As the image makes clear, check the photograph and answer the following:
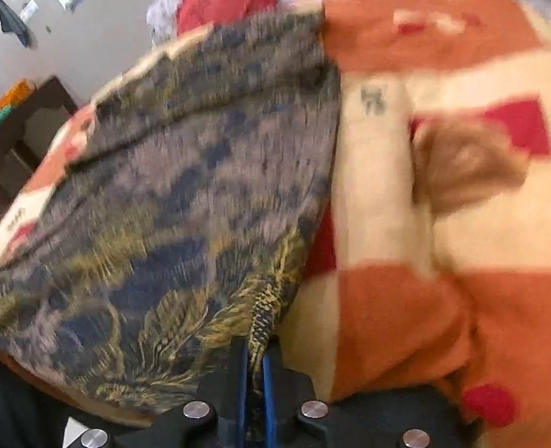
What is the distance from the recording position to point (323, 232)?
0.591ft

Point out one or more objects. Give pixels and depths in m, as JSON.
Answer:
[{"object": "dark wooden cabinet", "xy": [6, 144], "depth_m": 1.353}, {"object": "blanket", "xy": [522, 277], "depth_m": 0.145}]

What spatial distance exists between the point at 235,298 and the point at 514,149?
0.220 m

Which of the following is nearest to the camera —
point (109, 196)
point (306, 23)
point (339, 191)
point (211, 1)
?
point (339, 191)

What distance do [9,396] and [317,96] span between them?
0.424 m

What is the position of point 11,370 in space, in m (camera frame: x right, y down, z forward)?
(-0.265, 0.138, 0.223)

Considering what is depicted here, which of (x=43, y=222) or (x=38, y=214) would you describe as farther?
(x=38, y=214)

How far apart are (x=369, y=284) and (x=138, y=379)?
12.7cm

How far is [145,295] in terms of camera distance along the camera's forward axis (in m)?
0.177

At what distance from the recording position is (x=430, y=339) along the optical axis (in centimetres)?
13.8

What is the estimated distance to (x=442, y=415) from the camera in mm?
123

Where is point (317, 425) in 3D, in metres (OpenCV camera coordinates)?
(0.011, 0.048, 0.068)

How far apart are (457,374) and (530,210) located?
0.113m

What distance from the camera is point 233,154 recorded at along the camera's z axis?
0.261 m

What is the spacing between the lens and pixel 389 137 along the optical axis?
0.243 meters

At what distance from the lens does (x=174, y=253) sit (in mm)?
194

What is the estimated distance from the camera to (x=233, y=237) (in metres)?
0.186

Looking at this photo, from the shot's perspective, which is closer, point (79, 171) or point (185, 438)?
point (185, 438)
